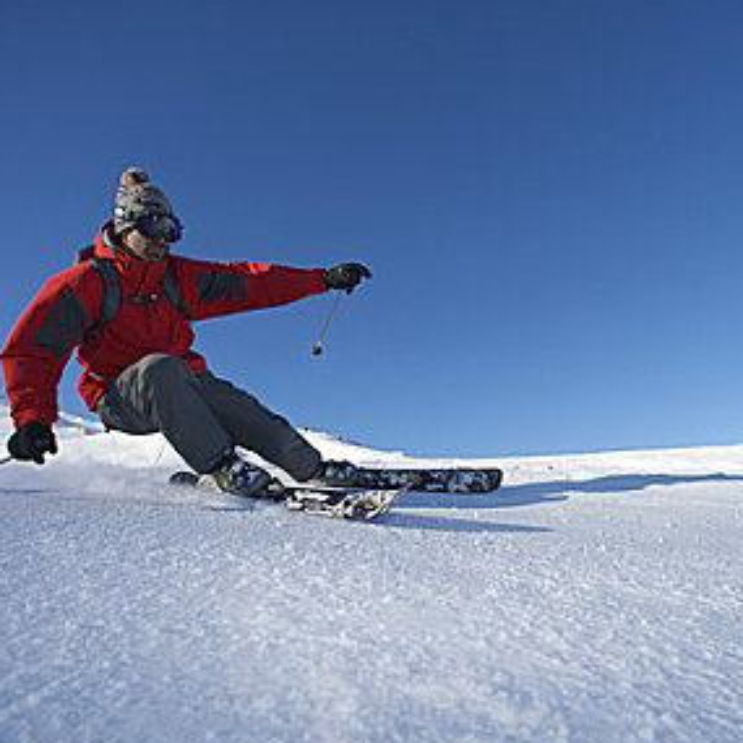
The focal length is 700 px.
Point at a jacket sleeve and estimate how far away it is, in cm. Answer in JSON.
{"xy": [45, 348], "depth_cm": 236.4}
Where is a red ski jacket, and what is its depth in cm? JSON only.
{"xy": [131, 321], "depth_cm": 261.6}
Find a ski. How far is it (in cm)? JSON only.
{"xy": [311, 499], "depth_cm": 217.4}
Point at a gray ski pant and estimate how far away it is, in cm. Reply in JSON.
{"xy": [202, 418], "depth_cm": 240.6}
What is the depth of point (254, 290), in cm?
314.3
